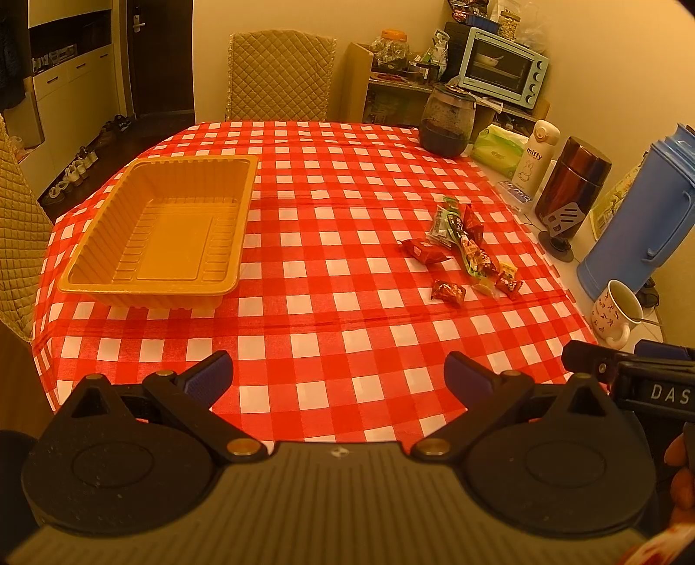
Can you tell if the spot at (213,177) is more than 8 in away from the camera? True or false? True.
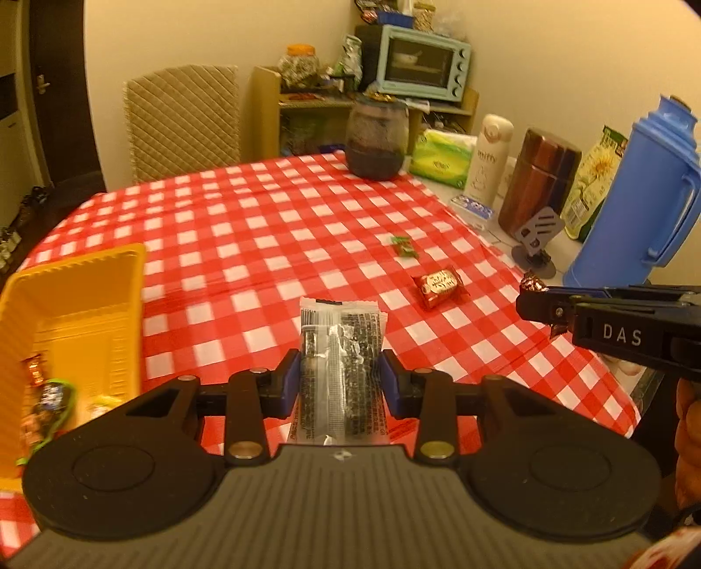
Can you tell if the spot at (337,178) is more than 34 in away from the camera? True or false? False.
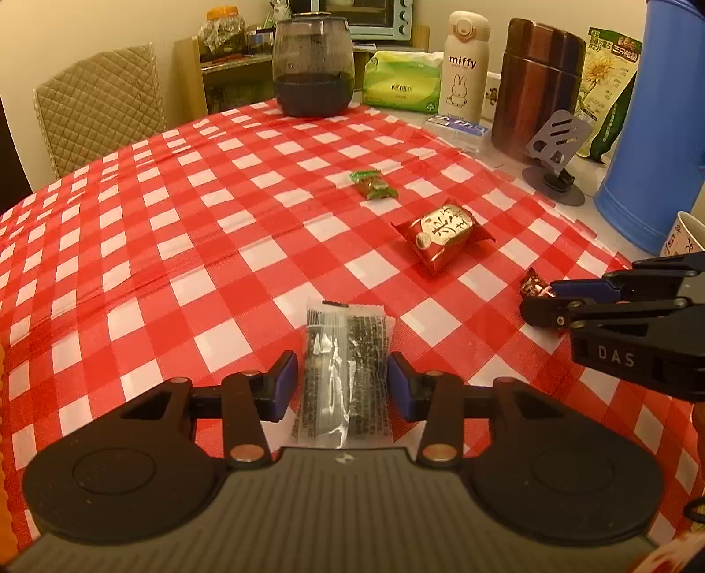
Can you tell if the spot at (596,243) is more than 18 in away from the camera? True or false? False.
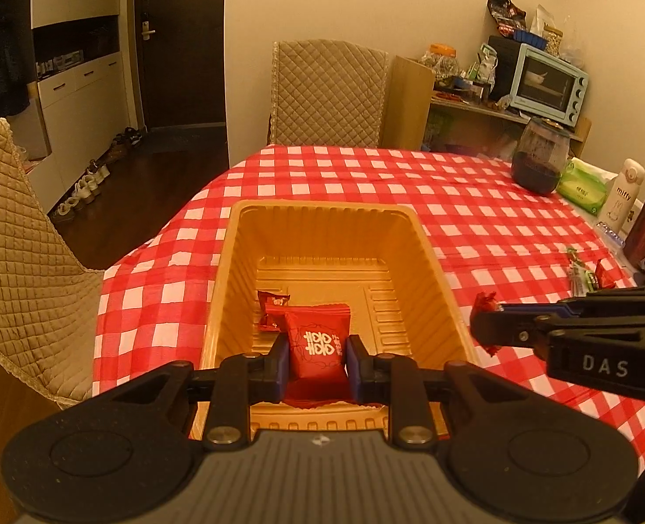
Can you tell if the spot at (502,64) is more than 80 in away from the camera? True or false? False.
